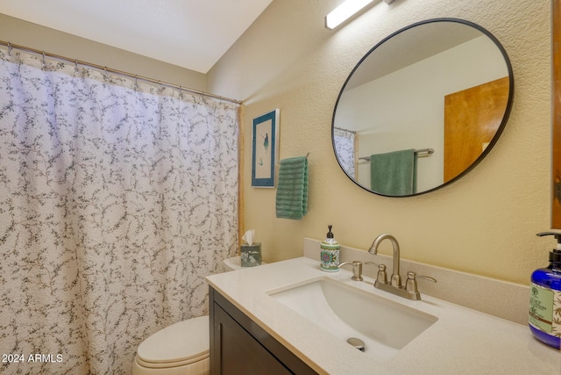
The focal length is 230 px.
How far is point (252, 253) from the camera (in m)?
1.431
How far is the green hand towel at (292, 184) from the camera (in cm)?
125.0
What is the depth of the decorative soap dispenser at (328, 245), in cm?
99.0
